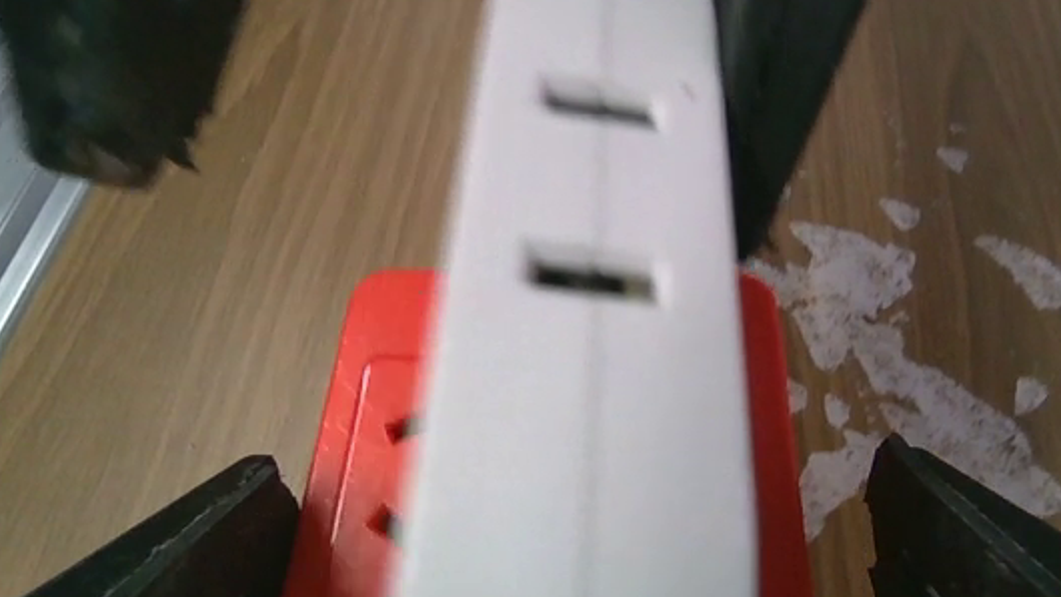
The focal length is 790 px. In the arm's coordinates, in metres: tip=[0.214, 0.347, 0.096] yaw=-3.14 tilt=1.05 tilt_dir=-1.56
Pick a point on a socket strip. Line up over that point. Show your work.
Socket strip: pixel (581, 535)
Spot straight below the gripper: (585, 498)
Gap right in the image ≈ 0.001 m
Gap up in the image ≈ -0.016 m
Image right, in the arm's axes = (cos(yaw), sin(yaw)) = (cos(-3.14), sin(-3.14)) = (-1.000, -0.002)
Image up, in the arm's axes = (-sin(yaw), cos(yaw)) = (0.002, -1.000)
Move = gap right * image right + gap up * image up = 0.001 * (-1.000, -0.002) + (-0.016) * (0.002, -1.000) = (-0.001, 0.016) m
Goal = tip + move = (0.214, 0.347) + (-0.001, 0.016) = (0.213, 0.363) m
Distance to move = sqrt((-0.001)^2 + 0.016^2) = 0.016 m
Lined up to begin with (within 0.02 m)? 0.016 < 0.02, so yes
